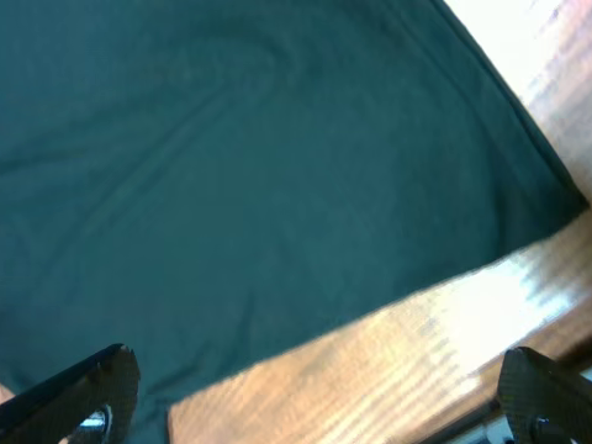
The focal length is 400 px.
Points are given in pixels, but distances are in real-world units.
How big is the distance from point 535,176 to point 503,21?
0.255 feet

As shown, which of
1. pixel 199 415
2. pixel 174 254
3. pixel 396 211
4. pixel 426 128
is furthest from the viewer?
pixel 199 415

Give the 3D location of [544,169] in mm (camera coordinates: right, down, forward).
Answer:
(126, -27, 195)

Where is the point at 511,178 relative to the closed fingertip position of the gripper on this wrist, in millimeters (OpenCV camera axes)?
(108, -57, 108)

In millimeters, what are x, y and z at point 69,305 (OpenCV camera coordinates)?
(-224, 83, 409)

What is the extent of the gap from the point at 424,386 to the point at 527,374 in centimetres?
20.9

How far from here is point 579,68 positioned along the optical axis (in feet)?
0.579

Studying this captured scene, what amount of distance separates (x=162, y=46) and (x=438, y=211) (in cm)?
20.6

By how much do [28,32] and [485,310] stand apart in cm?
37.9

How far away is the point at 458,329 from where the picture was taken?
0.804 ft

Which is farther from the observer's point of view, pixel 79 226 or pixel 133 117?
pixel 79 226

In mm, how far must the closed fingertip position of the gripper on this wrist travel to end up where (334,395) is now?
234

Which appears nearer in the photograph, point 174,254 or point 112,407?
point 112,407

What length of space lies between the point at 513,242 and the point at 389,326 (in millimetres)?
98

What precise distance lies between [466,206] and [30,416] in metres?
0.209

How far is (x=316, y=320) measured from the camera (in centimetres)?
28.7

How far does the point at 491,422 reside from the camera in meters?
0.233

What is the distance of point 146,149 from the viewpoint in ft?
0.987

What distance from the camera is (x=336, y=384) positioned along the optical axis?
301mm

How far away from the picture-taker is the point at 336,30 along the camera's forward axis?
0.710 ft

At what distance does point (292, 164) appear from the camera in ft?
0.836

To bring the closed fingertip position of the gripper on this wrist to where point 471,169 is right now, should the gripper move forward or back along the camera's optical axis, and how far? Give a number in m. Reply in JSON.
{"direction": "forward", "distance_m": 0.115}

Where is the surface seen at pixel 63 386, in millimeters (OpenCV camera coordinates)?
(-41, 29, 72)

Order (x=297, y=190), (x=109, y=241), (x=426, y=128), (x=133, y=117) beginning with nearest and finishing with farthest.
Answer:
1. (x=426, y=128)
2. (x=297, y=190)
3. (x=133, y=117)
4. (x=109, y=241)

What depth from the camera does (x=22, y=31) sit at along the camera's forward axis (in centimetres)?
31.3

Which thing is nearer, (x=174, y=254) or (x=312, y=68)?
(x=312, y=68)

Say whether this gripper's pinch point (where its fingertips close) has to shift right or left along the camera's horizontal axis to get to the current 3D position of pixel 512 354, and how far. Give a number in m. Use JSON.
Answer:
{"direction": "right", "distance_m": 0.044}
